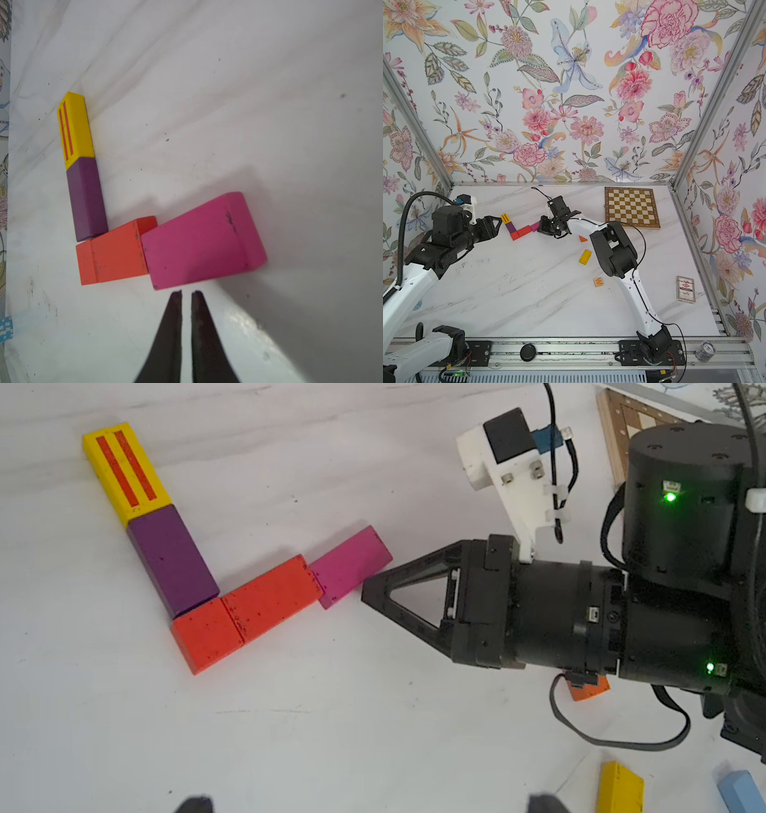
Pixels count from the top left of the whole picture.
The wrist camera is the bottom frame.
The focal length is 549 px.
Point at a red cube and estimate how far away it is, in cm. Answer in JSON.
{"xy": [206, 635], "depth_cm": 31.0}
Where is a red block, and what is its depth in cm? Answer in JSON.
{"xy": [274, 598], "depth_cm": 33.9}
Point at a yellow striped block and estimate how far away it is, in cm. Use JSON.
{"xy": [123, 472], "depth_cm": 32.8}
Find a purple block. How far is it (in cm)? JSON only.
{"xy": [173, 562], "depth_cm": 32.0}
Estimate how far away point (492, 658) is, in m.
0.28
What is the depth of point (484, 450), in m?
0.33
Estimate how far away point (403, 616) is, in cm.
33.1
